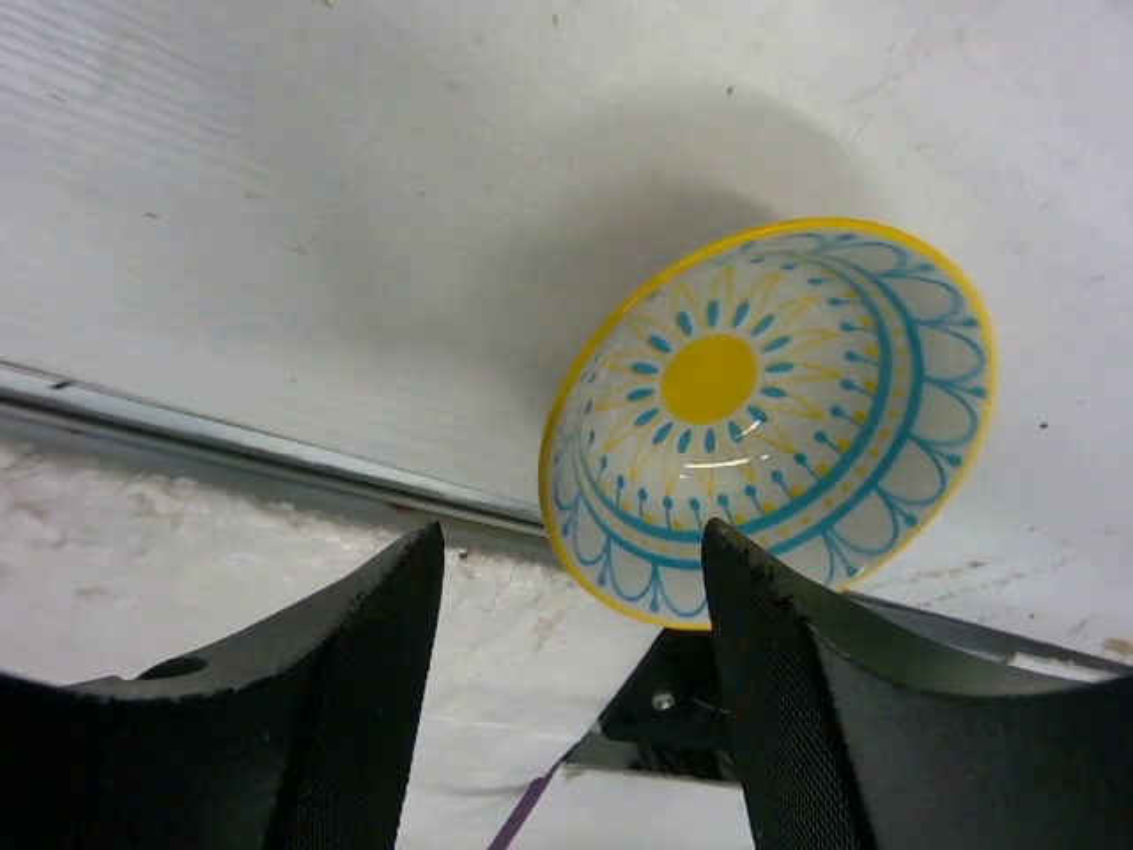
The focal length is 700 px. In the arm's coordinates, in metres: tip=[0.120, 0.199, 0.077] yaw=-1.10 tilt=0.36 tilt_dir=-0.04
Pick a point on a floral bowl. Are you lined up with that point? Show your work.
Floral bowl: pixel (788, 388)
Going straight down, the gripper lands at: (559, 467)
Offset right in the picture ≈ 0.076 m
Offset up in the picture ≈ -0.006 m, after correcting for the viewing angle (in raw pixels, the point is above the landing spot)
Picture right, in the arm's axes = (cos(yaw), sin(yaw)) = (cos(-1.10), sin(-1.10)) = (0.454, -0.891)
Picture up, in the arm's axes = (-sin(yaw), cos(yaw)) = (0.891, 0.454)
Move = offset right × picture right + offset up × picture up = 0.076 × (0.454, -0.891) + (-0.006) × (0.891, 0.454) = (0.029, -0.070) m
Target = tip + move = (0.120, 0.199) + (0.029, -0.070) = (0.149, 0.129) m
Length of the move = √(0.029² + (-0.070)²) = 0.076 m
Lined up (within 0.02 m)? 0.076 ≥ 0.02, so no
